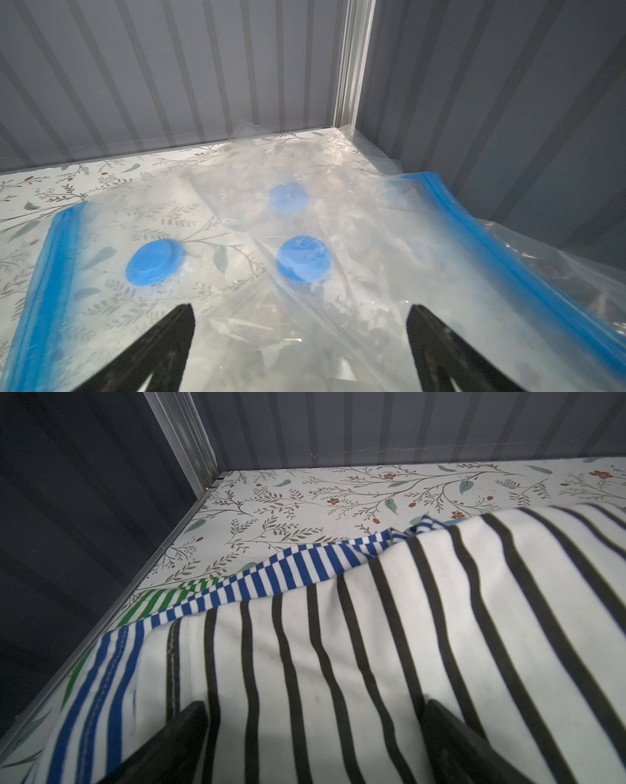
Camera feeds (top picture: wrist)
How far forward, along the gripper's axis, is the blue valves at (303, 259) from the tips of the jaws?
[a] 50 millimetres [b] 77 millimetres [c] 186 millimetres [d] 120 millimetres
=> d
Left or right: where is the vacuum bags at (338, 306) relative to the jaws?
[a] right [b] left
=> a
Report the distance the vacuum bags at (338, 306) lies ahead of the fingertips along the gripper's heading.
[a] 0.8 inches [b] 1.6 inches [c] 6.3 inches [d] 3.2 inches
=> d
